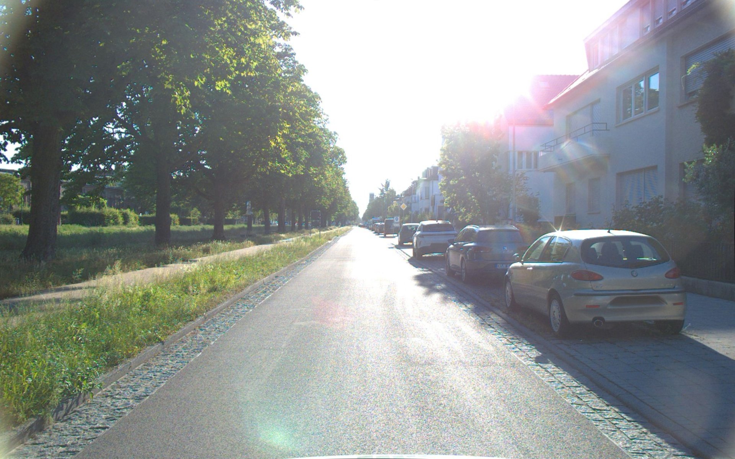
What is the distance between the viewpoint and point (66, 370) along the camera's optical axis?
5362 millimetres

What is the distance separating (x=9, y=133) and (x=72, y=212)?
66643mm

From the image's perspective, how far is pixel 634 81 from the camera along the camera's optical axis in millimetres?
22229

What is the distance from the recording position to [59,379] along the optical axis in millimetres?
5196

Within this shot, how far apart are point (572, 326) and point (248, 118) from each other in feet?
69.3

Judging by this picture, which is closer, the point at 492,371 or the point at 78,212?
the point at 492,371

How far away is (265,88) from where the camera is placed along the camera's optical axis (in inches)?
1079

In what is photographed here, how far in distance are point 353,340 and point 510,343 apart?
6.68 feet

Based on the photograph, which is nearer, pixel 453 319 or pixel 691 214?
pixel 453 319

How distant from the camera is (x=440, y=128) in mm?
40684

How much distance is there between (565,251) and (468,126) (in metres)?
33.1

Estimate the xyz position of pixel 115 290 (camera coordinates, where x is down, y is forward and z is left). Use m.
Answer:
(0.97, 9.69, 4.05)

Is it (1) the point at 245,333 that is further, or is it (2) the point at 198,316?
(2) the point at 198,316

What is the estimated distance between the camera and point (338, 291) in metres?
13.1

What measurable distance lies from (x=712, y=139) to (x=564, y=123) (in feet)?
48.7

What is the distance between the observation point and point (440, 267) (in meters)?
21.0

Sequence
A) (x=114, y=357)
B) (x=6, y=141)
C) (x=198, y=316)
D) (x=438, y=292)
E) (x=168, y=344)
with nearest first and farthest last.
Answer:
(x=114, y=357) → (x=168, y=344) → (x=198, y=316) → (x=438, y=292) → (x=6, y=141)

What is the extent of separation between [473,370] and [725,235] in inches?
369

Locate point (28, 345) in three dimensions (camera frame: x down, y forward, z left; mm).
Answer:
(1068, 5759, 3213)

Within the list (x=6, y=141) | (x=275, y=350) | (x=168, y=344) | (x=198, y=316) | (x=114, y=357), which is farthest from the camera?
(x=6, y=141)

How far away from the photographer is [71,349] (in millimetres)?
5697

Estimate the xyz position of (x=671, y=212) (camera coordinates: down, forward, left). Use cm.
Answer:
(-30, 1423, -685)

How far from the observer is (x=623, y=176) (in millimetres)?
23009
